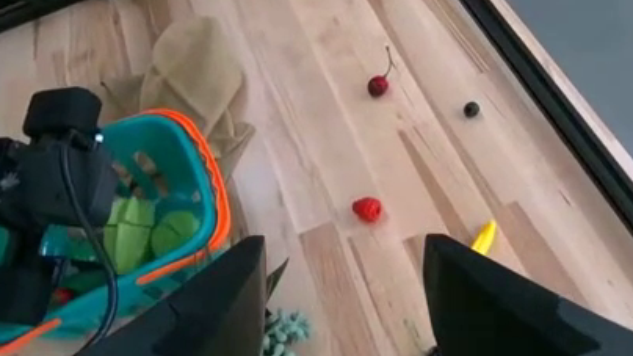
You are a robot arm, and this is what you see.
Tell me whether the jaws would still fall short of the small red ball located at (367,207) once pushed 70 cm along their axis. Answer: no
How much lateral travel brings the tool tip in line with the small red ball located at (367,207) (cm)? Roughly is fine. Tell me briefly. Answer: Approximately 5 cm to the right.
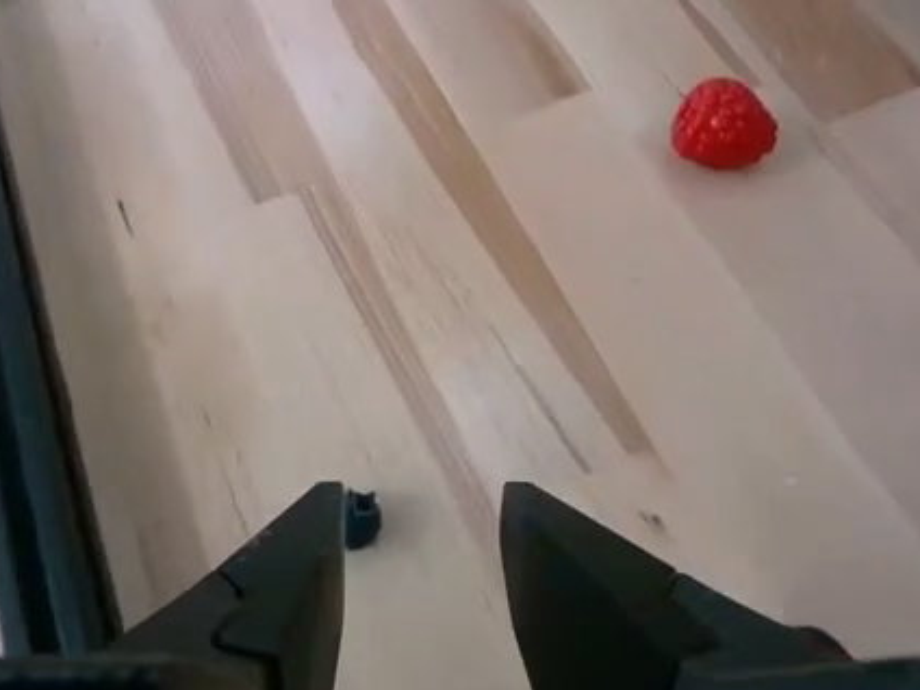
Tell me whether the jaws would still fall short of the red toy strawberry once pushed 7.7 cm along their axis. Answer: yes
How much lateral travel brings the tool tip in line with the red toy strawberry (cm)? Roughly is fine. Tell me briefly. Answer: Approximately 9 cm to the right.
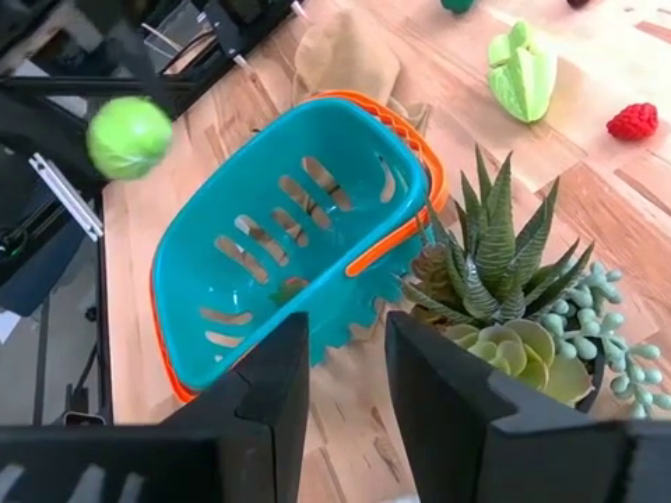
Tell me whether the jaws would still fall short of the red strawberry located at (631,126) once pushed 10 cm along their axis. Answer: yes
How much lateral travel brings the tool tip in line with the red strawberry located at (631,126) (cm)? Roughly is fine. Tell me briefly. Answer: Approximately 20 cm to the right.
